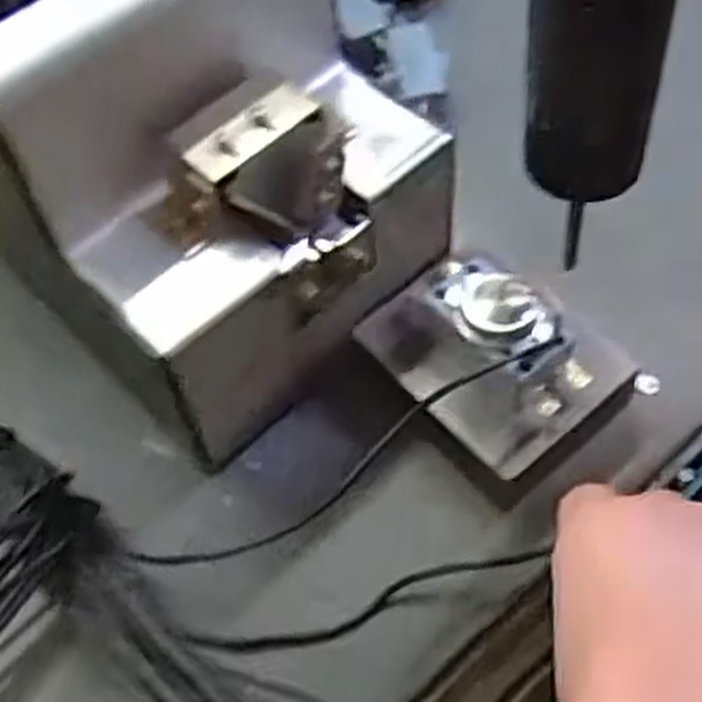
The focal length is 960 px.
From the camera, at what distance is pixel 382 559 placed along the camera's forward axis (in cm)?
32.9

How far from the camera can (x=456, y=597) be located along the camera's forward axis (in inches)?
12.57

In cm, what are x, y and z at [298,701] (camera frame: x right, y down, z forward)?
(-1.7, 11.2, 31.0)

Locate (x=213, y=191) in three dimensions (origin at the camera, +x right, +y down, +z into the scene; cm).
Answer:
(-4.2, -4.8, 28.8)

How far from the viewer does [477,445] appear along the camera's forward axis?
1.048 feet

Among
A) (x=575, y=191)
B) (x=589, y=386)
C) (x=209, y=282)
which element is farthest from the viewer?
(x=589, y=386)

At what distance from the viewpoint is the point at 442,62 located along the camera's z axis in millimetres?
423

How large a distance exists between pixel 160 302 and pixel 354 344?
0.08 metres

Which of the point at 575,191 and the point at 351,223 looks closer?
the point at 575,191

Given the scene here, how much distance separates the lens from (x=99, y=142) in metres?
0.29

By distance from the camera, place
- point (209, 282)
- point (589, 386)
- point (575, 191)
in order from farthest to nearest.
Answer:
point (589, 386)
point (209, 282)
point (575, 191)

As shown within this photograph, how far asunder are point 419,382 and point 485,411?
0.03 metres

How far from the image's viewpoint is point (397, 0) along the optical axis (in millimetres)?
455

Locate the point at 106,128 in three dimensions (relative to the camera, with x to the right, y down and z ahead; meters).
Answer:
(-0.075, -0.068, 0.291)

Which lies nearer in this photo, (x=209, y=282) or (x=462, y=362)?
(x=209, y=282)

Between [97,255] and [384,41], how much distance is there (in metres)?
0.20

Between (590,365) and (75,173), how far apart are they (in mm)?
179

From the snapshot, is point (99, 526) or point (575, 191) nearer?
point (575, 191)

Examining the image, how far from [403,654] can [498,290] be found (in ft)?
0.40

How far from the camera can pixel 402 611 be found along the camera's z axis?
1.046 ft

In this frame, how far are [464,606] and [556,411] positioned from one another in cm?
7.1

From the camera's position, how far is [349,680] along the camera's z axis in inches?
12.34

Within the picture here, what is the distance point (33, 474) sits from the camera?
32.7 cm
